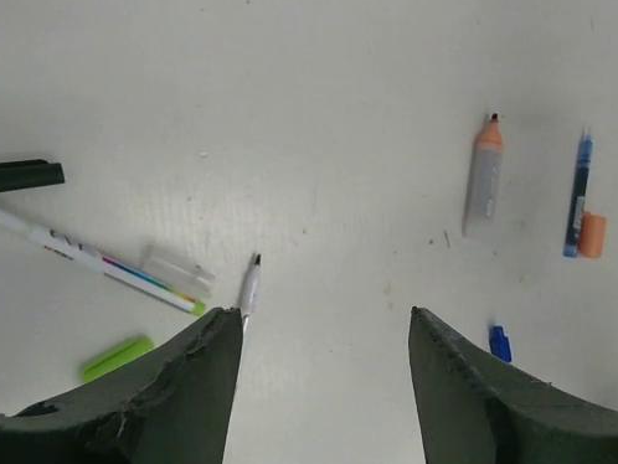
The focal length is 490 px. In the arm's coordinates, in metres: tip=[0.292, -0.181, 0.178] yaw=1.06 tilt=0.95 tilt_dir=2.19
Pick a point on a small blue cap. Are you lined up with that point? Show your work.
Small blue cap: at (499, 343)
Spot straight below the gripper: (187, 277)
Offset right in the picture: about 0.261 m
Offset up in the picture: about -0.067 m
Picture right, in the arm's axes = (cos(yaw), sin(yaw)) = (cos(1.06), sin(1.06)) = (0.489, 0.872)
Picture up, in the arm's axes = (-sin(yaw), cos(yaw)) = (-0.872, 0.489)
Move = offset right * picture right + offset up * picture up = 0.261 * (0.489, 0.872) + (-0.067) * (-0.872, 0.489) = (0.186, 0.195) m
Goal = tip + move = (0.292, -0.181) + (0.186, 0.195) = (0.478, 0.014) m
Distance to move = sqrt(0.186^2 + 0.195^2) = 0.269 m
Lined up (within 0.02 m)? 0.269 >= 0.02, so no
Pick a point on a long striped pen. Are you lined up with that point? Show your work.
Long striped pen: at (87, 257)
Spot straight below the gripper: (187, 277)
Offset right in the picture: about -0.054 m
Offset up in the picture: about 0.013 m
Picture right, in the arm's axes = (cos(yaw), sin(yaw)) = (cos(1.06), sin(1.06)) = (0.489, 0.872)
Picture up, in the arm's axes = (-sin(yaw), cos(yaw)) = (-0.872, 0.489)
Move = offset right * picture right + offset up * picture up = -0.054 * (0.489, 0.872) + 0.013 * (-0.872, 0.489) = (-0.038, -0.041) m
Goal = tip + move = (0.292, -0.181) + (-0.038, -0.041) = (0.254, -0.222) m
Distance to move = sqrt((-0.038)^2 + (-0.041)^2) = 0.056 m
Lined up (within 0.02 m)? 0.056 >= 0.02, so no
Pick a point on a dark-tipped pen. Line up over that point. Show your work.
Dark-tipped pen: at (250, 288)
Spot straight below the gripper: (187, 277)
Offset right in the picture: about 0.038 m
Offset up in the picture: about -0.009 m
Picture right, in the arm's axes = (cos(yaw), sin(yaw)) = (cos(1.06), sin(1.06)) = (0.489, 0.872)
Picture up, in the arm's axes = (-sin(yaw), cos(yaw)) = (-0.872, 0.489)
Move = offset right * picture right + offset up * picture up = 0.038 * (0.489, 0.872) + (-0.009) * (-0.872, 0.489) = (0.026, 0.029) m
Goal = tip + move = (0.292, -0.181) + (0.026, 0.029) = (0.318, -0.152) m
Distance to move = sqrt(0.026^2 + 0.029^2) = 0.039 m
Lined up before moving (within 0.02 m)? 0.039 >= 0.02, so no
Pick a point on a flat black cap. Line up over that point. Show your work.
Flat black cap: at (13, 176)
Spot straight below the gripper: (187, 277)
Offset right in the picture: about -0.087 m
Offset up in the picture: about 0.053 m
Picture right, in the arm's axes = (cos(yaw), sin(yaw)) = (cos(1.06), sin(1.06)) = (0.489, 0.872)
Picture up, in the arm's axes = (-sin(yaw), cos(yaw)) = (-0.872, 0.489)
Move = offset right * picture right + offset up * picture up = -0.087 * (0.489, 0.872) + 0.053 * (-0.872, 0.489) = (-0.089, -0.050) m
Goal = tip + move = (0.292, -0.181) + (-0.089, -0.050) = (0.203, -0.231) m
Distance to move = sqrt((-0.089)^2 + (-0.050)^2) = 0.102 m
Lined up before moving (within 0.02 m)? 0.102 >= 0.02, so no
